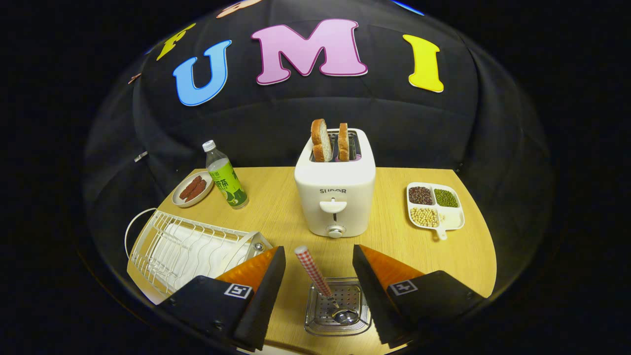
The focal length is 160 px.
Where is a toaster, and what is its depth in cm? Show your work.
Position in the image: (333, 183)
Edges: (296, 185), (374, 181)
Size in pixels = √((374 - 296)² + (185 - 181)²) = 78 px
True size ≈ 10.6 cm
Distance = focal length · true size / size in pixels = 160 · 10.6 / 78 = 21.7 cm
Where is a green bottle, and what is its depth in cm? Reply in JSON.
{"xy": [218, 161], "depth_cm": 31.2}
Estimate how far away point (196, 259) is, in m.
0.25
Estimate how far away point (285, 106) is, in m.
0.46
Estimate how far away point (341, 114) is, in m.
0.48
